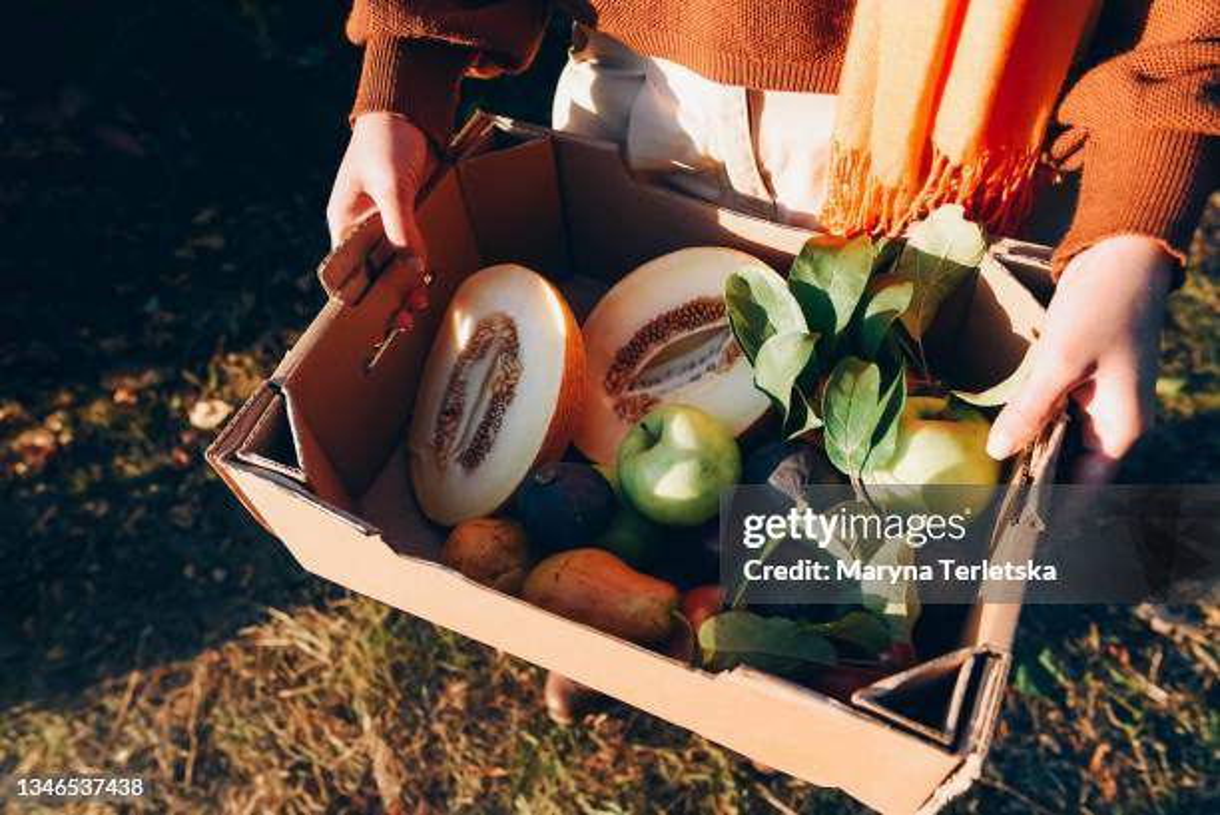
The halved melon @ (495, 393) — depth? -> 824 mm
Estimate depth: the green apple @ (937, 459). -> 701 mm
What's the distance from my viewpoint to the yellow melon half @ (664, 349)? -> 843 mm
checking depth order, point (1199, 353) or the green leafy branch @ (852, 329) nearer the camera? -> the green leafy branch @ (852, 329)
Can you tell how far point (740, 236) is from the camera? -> 823 mm
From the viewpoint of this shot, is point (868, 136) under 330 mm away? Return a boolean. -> false
